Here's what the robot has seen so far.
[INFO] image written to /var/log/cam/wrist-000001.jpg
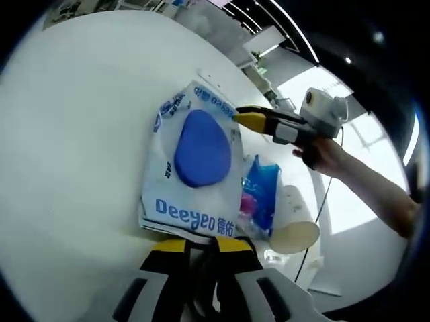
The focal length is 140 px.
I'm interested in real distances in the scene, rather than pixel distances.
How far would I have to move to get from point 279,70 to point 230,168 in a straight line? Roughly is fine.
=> 5.15 m
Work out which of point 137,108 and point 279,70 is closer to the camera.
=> point 137,108
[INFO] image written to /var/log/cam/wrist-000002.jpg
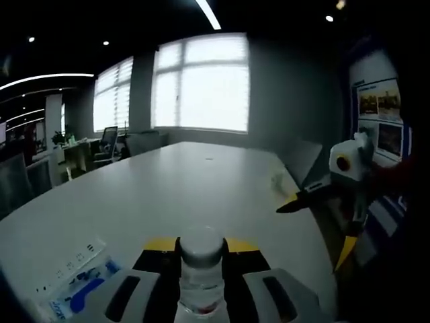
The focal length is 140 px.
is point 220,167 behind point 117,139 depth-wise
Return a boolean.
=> false
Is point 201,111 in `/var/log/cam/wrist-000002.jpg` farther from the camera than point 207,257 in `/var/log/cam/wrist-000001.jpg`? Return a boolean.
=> true
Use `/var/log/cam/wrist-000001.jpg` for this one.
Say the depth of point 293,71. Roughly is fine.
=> 2.96 m
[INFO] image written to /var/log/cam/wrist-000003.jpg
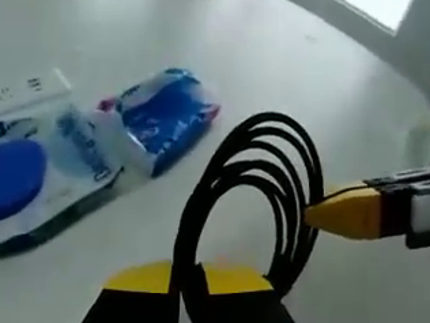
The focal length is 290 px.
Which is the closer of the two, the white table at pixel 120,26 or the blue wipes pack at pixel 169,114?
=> the blue wipes pack
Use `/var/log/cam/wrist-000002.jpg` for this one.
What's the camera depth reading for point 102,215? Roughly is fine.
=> 0.36 m
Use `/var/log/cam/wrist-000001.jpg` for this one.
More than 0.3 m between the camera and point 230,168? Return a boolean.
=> false
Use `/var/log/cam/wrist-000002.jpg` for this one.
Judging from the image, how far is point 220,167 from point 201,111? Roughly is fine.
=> 1.63 m
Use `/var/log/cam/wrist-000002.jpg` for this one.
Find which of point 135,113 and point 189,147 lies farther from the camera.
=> point 135,113
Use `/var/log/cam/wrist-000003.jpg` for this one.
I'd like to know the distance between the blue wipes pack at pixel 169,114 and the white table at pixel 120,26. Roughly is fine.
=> 0.29 m
